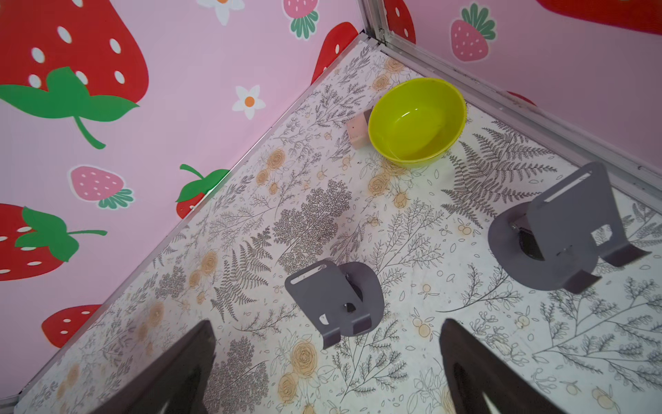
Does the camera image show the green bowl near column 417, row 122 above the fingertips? Yes.
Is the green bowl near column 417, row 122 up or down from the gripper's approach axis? Up.
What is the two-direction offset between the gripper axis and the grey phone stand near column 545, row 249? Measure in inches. Right by 6.8 inches, down by 1.0 inches.
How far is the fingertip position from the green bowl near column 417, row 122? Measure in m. 0.305 metres.
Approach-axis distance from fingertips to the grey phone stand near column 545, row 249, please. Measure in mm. 82 millimetres.
